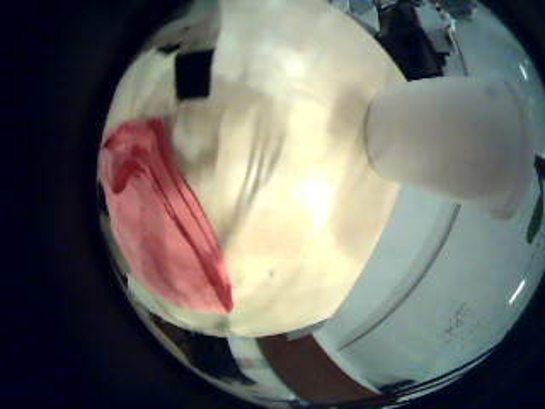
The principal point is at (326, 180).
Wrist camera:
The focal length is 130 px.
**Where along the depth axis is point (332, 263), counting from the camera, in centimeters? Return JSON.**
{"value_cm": 22.0}

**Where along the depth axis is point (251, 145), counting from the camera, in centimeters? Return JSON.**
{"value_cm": 10.5}

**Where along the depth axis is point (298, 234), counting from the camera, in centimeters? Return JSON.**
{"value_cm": 16.0}

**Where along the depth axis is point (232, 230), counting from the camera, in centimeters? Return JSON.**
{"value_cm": 11.2}

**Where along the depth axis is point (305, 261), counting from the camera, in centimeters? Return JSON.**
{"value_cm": 18.0}

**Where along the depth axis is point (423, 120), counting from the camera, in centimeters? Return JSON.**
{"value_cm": 10.6}

